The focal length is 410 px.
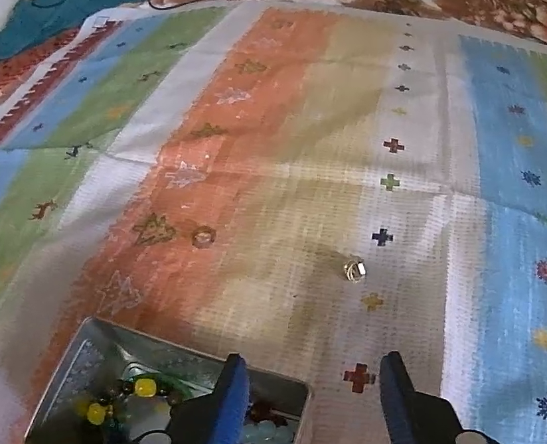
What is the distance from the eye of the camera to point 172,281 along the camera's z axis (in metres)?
0.310

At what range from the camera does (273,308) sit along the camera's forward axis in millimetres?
287

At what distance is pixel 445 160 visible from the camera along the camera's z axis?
0.362 meters

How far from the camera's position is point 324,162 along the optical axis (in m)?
0.372

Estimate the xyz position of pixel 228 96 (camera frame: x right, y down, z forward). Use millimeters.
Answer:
(-55, -148, 466)

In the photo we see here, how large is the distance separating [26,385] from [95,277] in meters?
0.105

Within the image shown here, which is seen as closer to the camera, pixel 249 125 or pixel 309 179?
pixel 309 179

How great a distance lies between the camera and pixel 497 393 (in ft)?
0.726

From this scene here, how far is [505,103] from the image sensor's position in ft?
1.403

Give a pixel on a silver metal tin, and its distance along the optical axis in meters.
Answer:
(75, 365), 0.210 meters

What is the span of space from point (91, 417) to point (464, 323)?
261mm

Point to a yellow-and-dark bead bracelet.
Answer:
(122,399)

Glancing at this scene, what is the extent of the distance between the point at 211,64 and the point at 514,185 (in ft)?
1.312

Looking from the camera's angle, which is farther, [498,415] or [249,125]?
[249,125]

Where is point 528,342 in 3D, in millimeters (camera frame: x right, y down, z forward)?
(181, 83, 242)

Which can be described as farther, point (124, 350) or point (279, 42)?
point (279, 42)

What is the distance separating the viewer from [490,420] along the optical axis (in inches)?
8.24

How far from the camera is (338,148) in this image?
0.382m

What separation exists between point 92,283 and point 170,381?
116 millimetres
